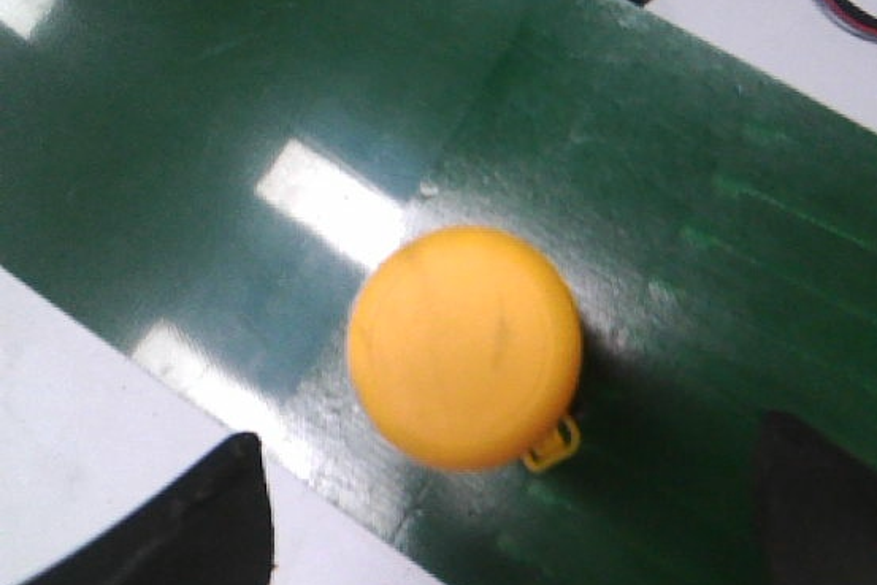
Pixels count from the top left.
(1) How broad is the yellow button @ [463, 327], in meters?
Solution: 0.039
